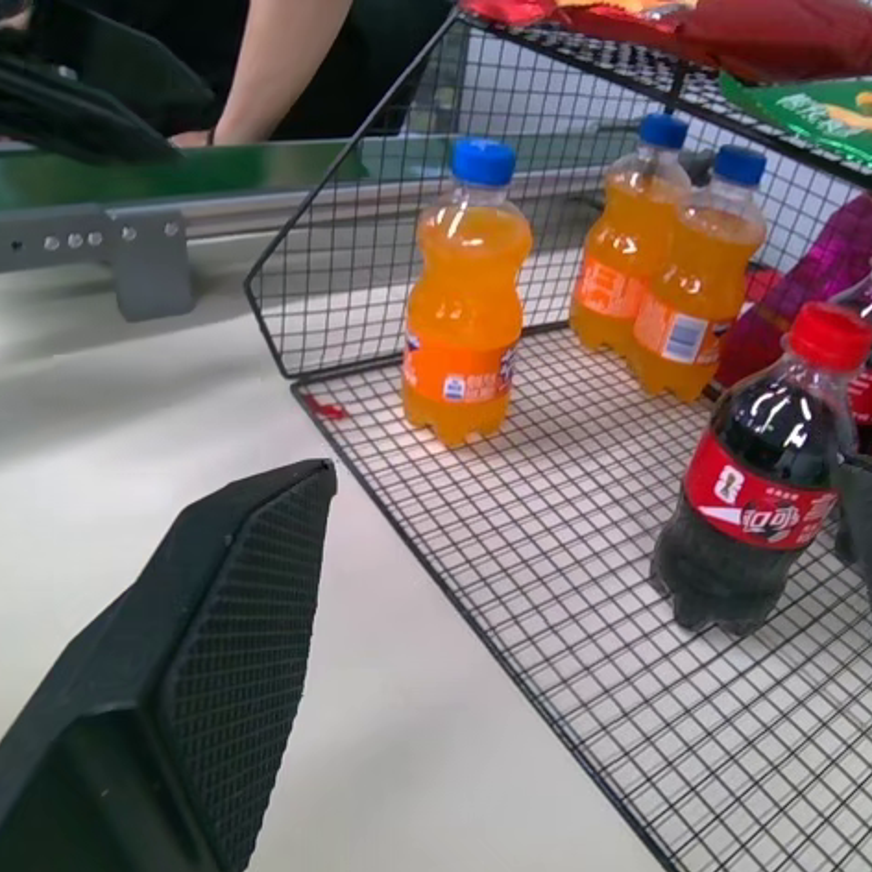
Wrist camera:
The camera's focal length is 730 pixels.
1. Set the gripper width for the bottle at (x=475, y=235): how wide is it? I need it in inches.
2.1
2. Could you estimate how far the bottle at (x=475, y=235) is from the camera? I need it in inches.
13.5
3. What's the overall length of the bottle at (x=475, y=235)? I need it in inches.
6.3
